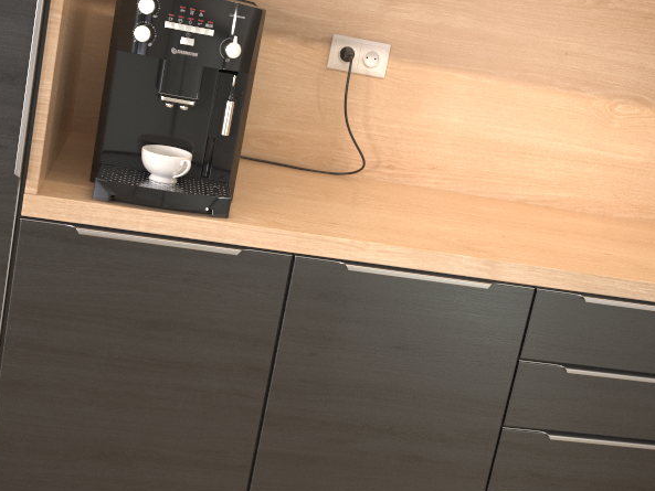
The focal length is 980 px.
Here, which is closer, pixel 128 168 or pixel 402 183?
pixel 128 168

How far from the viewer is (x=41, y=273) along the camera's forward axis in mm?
1810

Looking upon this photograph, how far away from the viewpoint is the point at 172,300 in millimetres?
1863

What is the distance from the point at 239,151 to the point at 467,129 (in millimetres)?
751

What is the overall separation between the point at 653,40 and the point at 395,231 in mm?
975

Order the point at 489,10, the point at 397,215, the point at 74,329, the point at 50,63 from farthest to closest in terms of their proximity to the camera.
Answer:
the point at 489,10 → the point at 397,215 → the point at 74,329 → the point at 50,63

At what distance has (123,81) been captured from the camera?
1.86 m

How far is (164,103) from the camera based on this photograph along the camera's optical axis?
6.22 ft

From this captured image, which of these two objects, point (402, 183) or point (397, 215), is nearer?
point (397, 215)

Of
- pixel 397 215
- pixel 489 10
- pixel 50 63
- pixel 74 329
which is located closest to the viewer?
pixel 50 63

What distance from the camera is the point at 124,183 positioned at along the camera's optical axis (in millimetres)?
1798

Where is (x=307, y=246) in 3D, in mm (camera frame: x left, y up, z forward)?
(37, -2, 1872)

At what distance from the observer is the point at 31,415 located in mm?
1890

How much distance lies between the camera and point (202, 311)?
188 centimetres

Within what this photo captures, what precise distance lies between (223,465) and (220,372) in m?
0.20

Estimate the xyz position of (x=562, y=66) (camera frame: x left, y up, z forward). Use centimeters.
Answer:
(-60, 46, 245)

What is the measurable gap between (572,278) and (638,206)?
0.73 meters

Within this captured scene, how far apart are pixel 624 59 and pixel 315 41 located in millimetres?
807

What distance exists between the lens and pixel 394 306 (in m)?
1.93

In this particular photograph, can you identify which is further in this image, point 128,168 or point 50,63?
point 128,168

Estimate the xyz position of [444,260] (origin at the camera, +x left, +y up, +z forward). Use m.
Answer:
(-0.23, -0.03, 1.92)

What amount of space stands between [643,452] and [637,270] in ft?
1.30

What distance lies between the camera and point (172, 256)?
1837 millimetres
